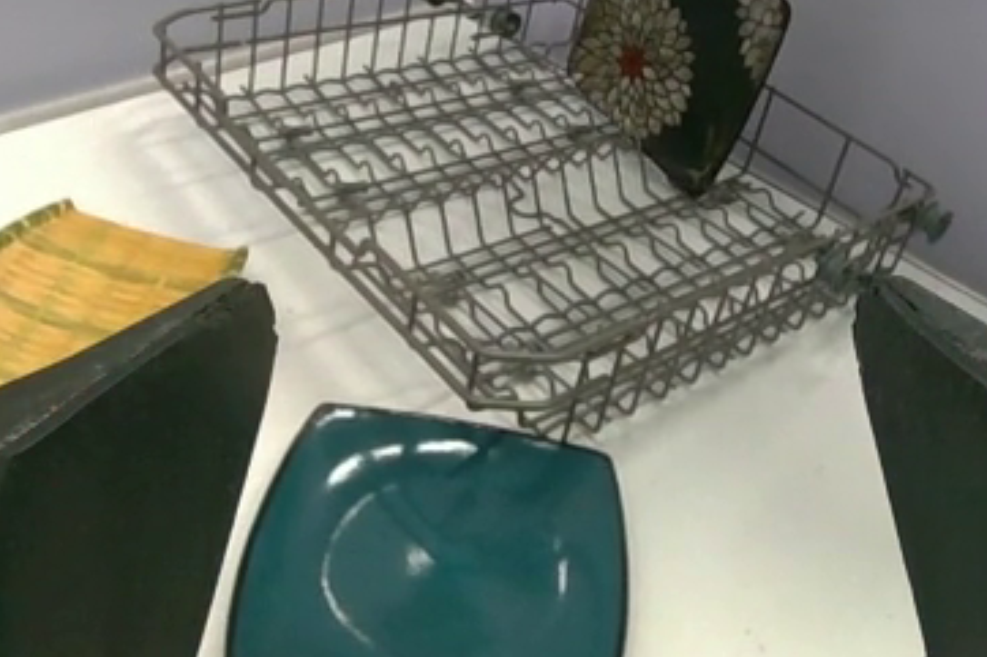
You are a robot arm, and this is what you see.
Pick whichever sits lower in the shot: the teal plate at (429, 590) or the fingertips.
the teal plate at (429, 590)
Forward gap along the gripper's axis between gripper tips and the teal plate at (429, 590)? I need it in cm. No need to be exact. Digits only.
8
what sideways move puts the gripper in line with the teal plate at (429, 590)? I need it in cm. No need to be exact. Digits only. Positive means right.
-8
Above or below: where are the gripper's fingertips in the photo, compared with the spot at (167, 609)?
above
